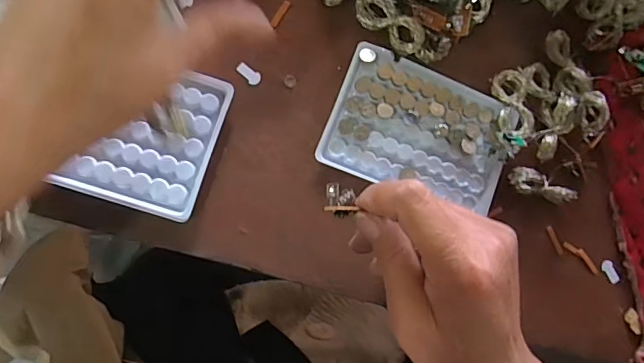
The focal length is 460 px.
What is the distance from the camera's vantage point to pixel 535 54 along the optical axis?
34.4cm

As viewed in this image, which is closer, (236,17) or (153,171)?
(236,17)

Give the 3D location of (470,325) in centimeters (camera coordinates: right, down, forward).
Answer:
(7.1, 6.8, 21.7)

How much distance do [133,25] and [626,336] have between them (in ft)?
1.259

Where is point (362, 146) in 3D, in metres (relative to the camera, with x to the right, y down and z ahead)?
(0.029, -0.025, 0.325)

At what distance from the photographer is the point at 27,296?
40.4 centimetres

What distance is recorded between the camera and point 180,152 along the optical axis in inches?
12.00

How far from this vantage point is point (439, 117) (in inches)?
12.97

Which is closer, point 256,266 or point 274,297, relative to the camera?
point 256,266

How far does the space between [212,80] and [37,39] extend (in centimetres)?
13.8

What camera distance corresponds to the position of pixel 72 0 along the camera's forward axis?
17.5 cm

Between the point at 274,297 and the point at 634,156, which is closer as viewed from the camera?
the point at 634,156

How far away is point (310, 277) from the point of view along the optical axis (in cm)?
31.4

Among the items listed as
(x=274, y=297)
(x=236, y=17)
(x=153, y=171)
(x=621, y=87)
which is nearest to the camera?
(x=236, y=17)

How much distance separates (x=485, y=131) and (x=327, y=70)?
124 millimetres

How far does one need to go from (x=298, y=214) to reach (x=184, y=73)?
0.394 ft

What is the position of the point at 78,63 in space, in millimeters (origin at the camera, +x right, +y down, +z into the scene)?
(-94, -46, 182)

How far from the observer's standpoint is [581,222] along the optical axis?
0.343 metres

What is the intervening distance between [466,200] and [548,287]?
0.316 feet

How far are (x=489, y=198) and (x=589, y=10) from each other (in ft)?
0.535

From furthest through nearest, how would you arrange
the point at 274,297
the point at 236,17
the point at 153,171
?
1. the point at 274,297
2. the point at 153,171
3. the point at 236,17

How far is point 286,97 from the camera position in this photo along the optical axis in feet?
1.072

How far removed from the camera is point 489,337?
0.222 meters
